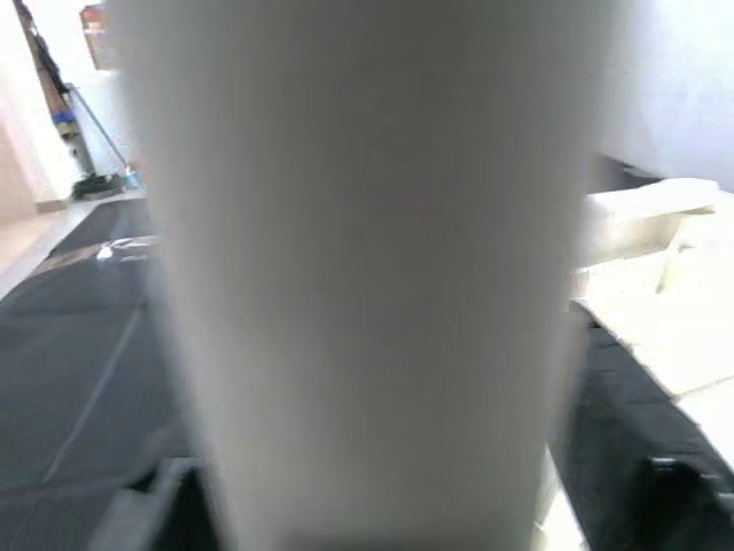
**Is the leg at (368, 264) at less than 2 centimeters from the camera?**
No

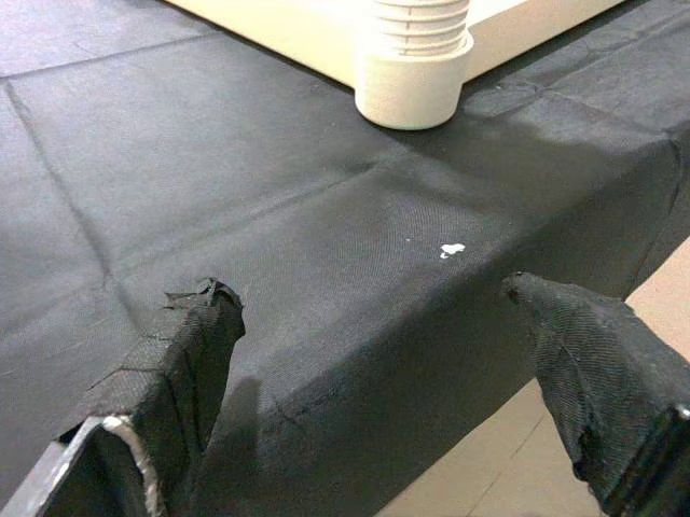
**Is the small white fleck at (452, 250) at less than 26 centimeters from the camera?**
Yes

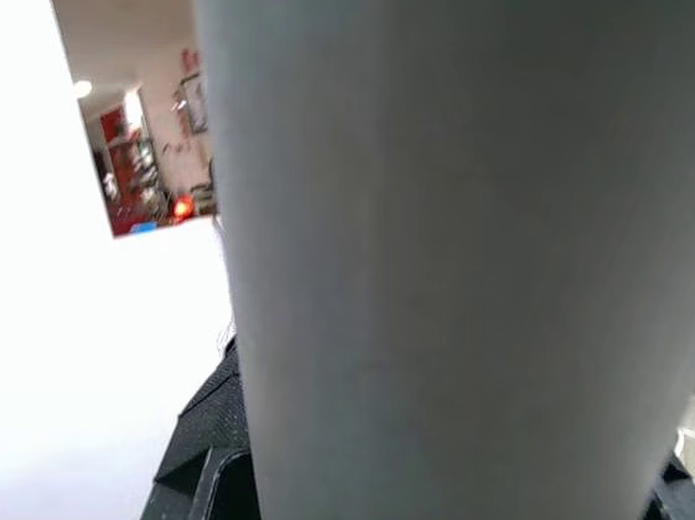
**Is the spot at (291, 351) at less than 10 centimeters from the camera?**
Yes

